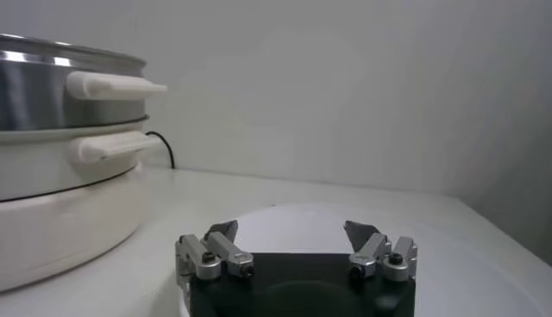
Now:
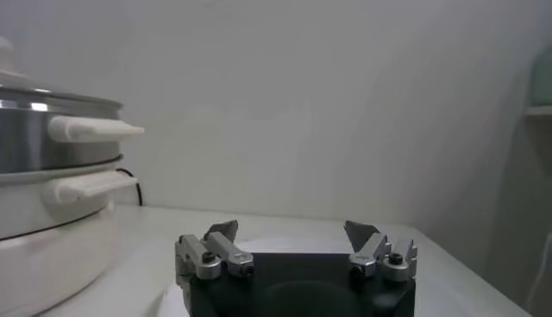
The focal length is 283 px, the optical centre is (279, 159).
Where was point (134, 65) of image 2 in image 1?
[161, 22]
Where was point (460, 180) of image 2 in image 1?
[516, 151]
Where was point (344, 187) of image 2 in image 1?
[380, 155]
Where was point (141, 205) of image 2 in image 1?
[172, 168]
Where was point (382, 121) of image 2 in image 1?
[428, 83]
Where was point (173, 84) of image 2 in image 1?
[201, 43]
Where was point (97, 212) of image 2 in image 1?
[125, 173]
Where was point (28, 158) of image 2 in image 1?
[52, 115]
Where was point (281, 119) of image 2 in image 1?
[314, 80]
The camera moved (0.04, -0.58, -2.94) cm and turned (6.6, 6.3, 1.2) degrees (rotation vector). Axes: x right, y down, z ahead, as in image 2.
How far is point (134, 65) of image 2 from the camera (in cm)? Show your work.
In image 1: (161, 22)
Lens distortion: small
Corrected for the turn = (161, 22) rotated by (-6.6, -6.3, -1.2) degrees = (127, 57)
Shift in y = 57 - 65 = -8 px, too small to triangulate
Estimated depth: about 62.6 cm
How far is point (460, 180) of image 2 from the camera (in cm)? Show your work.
In image 1: (516, 151)
Lens distortion: small
Corrected for the turn = (516, 151) rotated by (-6.6, -6.3, -1.2) degrees = (468, 179)
Shift in x = 468 - 460 = 8 px, too small to triangulate
Estimated depth: about 64.8 cm
